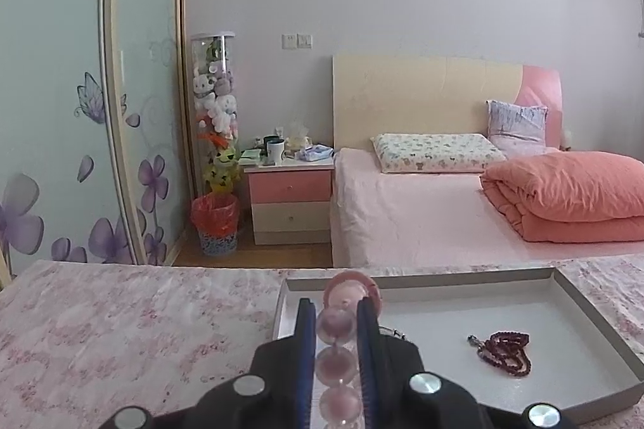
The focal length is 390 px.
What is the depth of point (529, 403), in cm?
26.8
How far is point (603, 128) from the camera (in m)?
2.288
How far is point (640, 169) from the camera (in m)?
1.155
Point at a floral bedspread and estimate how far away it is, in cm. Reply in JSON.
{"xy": [75, 343], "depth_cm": 32.8}
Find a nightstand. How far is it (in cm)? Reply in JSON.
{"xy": [290, 194], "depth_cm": 200.5}
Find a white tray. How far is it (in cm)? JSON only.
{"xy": [586, 372], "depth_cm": 28.9}
